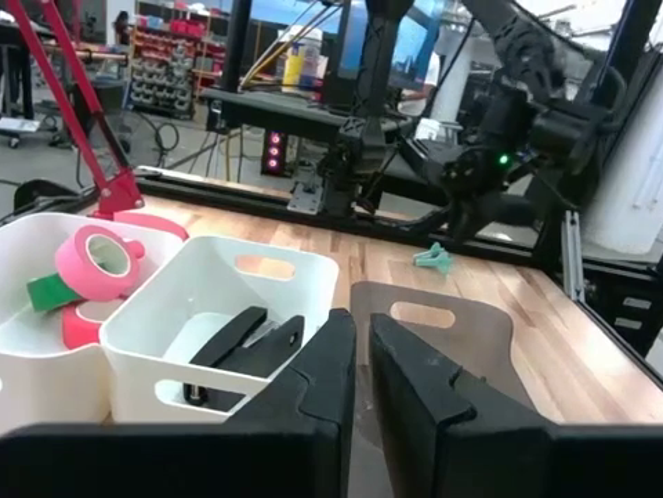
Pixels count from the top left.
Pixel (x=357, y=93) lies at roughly 664 mm from the camera.
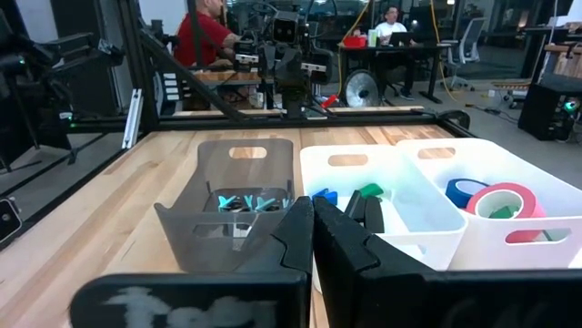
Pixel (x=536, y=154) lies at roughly 2604 mm from the camera.
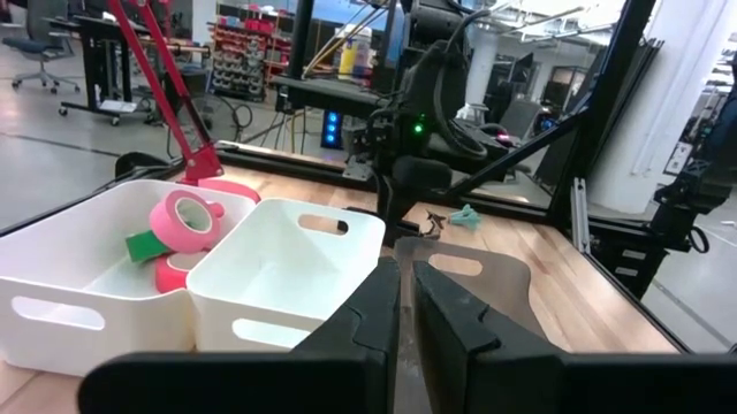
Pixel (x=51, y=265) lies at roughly 302 mm from the camera.
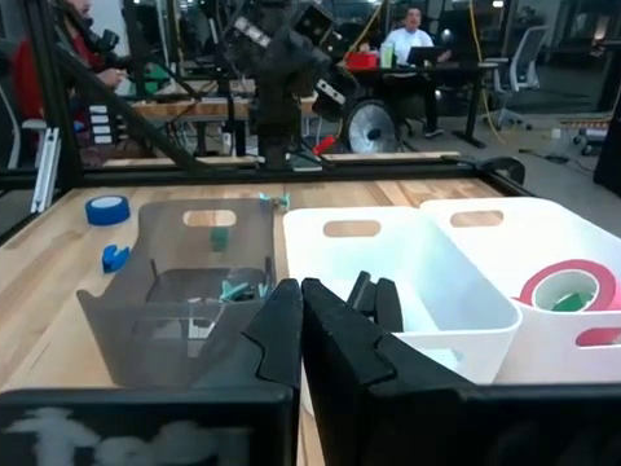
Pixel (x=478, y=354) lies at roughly 256 mm from the camera.
